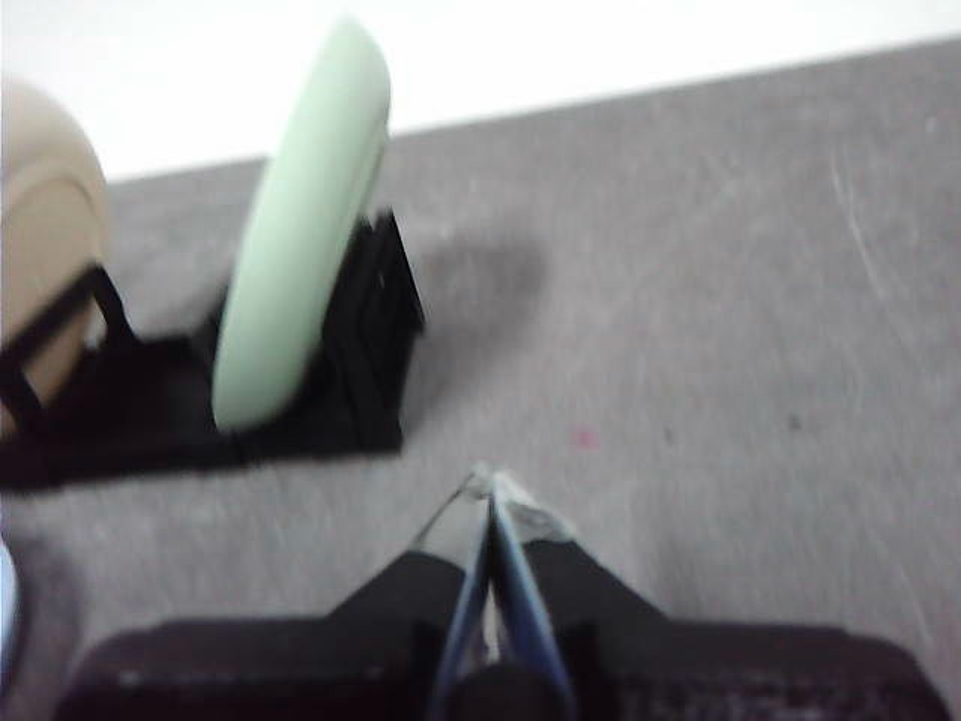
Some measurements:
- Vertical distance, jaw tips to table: 119 mm
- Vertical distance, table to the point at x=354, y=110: 153 mm
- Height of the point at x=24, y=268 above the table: 103 mm
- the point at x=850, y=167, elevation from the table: 0 mm
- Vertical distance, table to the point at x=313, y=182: 140 mm
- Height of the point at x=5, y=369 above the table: 69 mm
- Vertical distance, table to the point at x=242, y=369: 86 mm
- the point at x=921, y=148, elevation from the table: 0 mm
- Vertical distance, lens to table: 218 mm
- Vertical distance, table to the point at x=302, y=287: 109 mm
